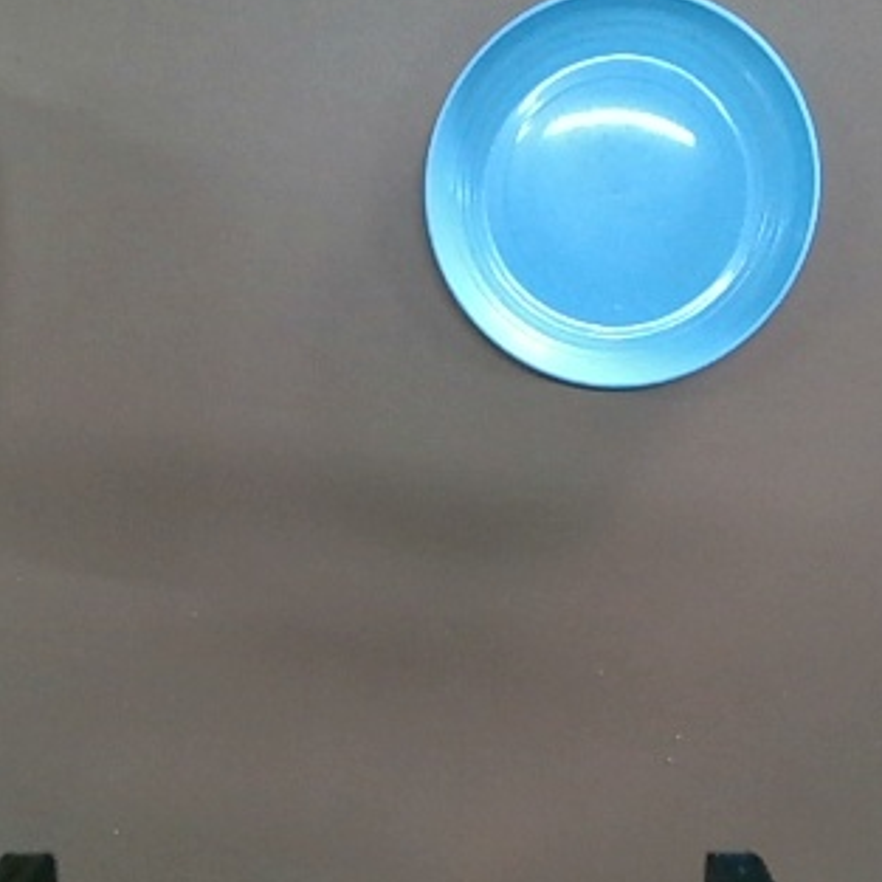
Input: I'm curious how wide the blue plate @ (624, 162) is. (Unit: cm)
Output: About 19.9 centimeters, judging by the image.
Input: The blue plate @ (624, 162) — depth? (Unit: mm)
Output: I'd say 567 millimeters.
